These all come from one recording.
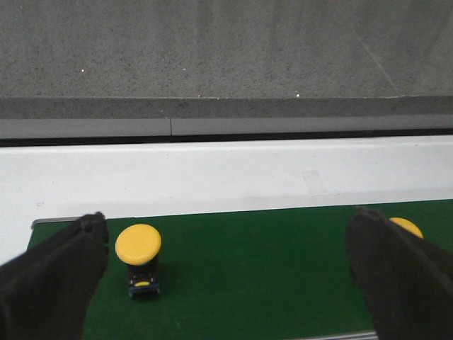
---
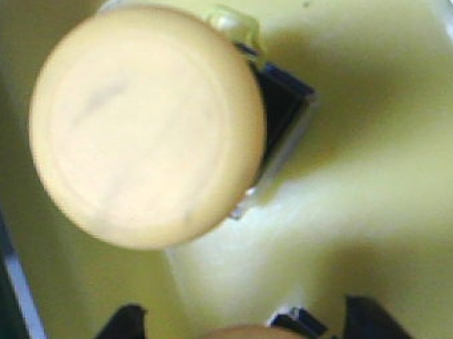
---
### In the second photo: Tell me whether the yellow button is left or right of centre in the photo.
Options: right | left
left

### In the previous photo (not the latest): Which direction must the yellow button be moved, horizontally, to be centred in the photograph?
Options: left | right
right

